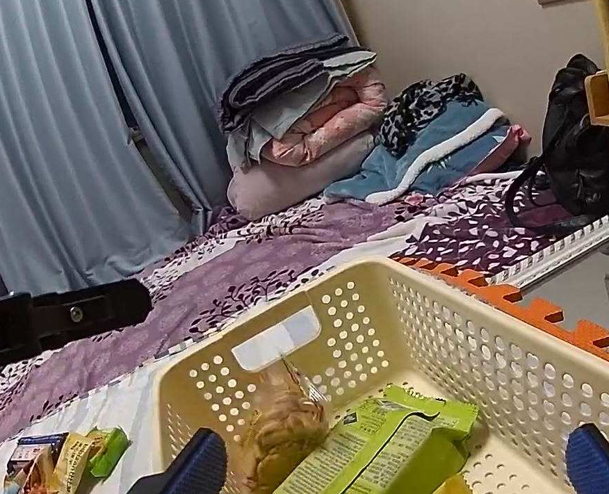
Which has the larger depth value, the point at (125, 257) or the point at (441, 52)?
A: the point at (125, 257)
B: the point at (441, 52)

A

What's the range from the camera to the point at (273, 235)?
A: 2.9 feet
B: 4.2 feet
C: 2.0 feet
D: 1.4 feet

B

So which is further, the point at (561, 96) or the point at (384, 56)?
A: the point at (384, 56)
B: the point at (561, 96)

A

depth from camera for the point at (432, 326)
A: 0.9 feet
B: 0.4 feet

A

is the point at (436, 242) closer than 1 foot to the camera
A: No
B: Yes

A

